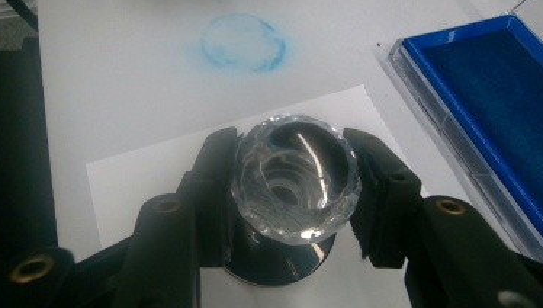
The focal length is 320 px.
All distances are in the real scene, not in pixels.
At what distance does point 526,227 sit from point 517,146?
0.131 feet

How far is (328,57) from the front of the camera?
7.26 inches

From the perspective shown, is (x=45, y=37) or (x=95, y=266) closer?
(x=95, y=266)

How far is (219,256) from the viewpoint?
0.264 feet

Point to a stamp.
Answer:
(294,180)

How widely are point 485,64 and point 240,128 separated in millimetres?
143

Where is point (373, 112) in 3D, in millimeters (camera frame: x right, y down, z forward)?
(55, -22, 172)

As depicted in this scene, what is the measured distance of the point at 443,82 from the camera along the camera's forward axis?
6.52 inches

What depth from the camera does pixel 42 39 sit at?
16.4cm

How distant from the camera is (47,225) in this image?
6.36 inches

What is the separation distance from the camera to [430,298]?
0.215 ft

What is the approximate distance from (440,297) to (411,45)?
14.9 cm

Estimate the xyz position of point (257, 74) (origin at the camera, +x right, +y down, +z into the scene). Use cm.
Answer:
(-0.8, -4.3, 17.2)

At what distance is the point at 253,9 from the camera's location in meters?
0.194

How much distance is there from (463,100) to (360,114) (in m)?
0.052

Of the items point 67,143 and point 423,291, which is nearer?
point 423,291

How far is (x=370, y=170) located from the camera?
3.31 inches

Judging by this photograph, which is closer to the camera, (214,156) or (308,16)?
(214,156)
